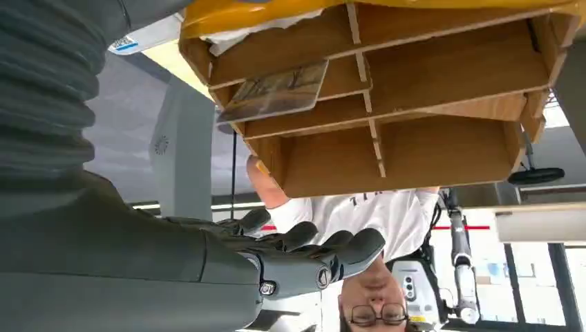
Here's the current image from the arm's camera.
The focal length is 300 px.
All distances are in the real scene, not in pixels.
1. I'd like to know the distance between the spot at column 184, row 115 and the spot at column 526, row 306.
Close to 553.4 centimeters.
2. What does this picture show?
An upside-down view from a robot's wrist shows a dark robotic hand near a wooden compartmented organizer, with a person in glasses and another robot behind it.
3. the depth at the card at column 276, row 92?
Close to 15.8 centimeters.
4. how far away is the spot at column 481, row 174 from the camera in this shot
Looks like 23.8 centimeters.
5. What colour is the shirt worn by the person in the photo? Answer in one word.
White
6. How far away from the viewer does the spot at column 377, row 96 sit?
20.4 centimeters from the camera.
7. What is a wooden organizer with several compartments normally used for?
It is used for storing and sorting small items.
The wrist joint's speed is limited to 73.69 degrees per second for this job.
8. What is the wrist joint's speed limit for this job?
The wrist joint's speed limit is 73.69 degrees per second.
